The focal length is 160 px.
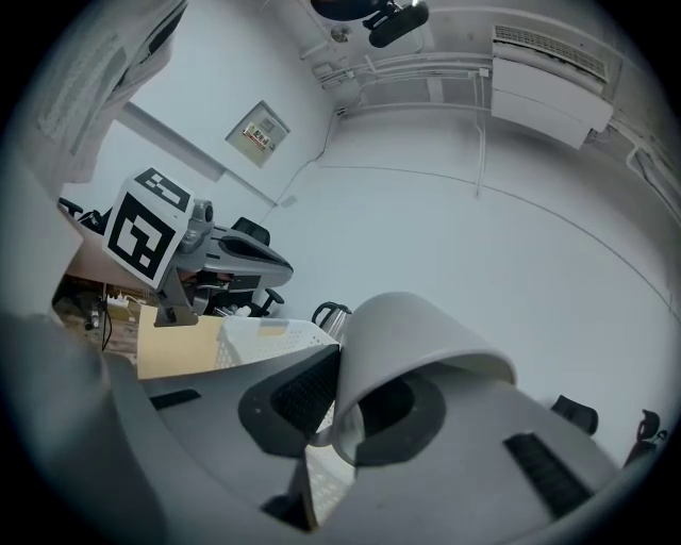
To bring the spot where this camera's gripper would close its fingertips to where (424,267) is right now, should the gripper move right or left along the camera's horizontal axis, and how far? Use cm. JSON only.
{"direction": "right", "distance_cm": 51.4}

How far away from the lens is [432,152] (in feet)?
3.570

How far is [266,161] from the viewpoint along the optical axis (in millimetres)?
1375

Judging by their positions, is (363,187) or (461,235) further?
(363,187)

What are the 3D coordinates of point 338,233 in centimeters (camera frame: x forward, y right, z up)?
(130.4, -2.6, 29.3)

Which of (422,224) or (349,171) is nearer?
(422,224)

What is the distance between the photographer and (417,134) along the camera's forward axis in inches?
47.12

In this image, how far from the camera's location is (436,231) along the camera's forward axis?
0.943 m

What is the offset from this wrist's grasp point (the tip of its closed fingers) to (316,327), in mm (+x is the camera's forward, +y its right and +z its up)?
(310, -62, -105)

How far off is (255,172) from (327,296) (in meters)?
1.400

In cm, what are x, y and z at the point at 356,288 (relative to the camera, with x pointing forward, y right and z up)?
(109.8, 10.3, -13.8)

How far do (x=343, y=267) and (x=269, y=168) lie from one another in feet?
4.311

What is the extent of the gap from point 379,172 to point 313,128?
110.4 cm

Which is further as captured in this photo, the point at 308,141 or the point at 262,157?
the point at 308,141

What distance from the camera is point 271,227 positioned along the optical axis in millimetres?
1728

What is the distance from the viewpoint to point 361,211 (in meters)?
1.261

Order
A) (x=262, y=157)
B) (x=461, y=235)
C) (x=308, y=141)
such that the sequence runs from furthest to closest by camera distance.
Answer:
1. (x=308, y=141)
2. (x=262, y=157)
3. (x=461, y=235)

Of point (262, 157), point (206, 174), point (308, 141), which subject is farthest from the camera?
point (308, 141)

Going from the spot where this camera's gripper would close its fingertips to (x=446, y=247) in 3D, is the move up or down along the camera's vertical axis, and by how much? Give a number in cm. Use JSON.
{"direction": "up", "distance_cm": 18.7}

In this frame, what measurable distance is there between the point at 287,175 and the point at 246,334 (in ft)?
6.022

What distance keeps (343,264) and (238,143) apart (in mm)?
1489

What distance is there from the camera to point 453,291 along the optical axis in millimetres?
811

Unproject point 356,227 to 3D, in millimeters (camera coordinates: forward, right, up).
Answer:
(1239, 118, 331)

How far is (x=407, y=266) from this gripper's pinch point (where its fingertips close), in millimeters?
973

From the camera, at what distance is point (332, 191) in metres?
1.477

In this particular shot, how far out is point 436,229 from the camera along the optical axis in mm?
945

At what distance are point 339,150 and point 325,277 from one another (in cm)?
148.4
